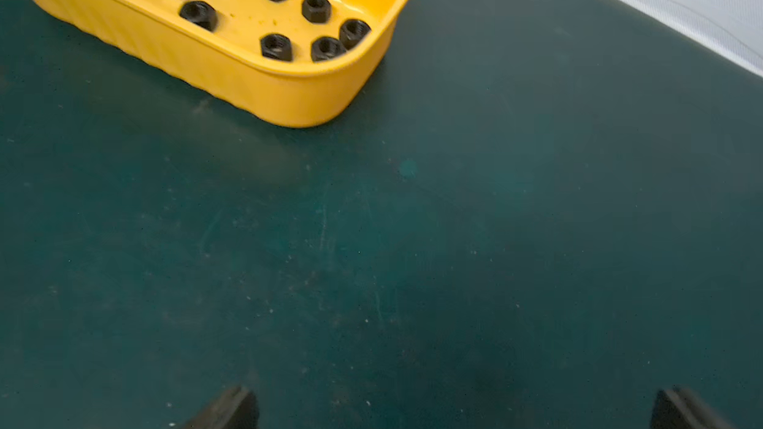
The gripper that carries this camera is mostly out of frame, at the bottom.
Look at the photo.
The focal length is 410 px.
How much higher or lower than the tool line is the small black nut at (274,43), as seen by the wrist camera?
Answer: up: 1.4 in
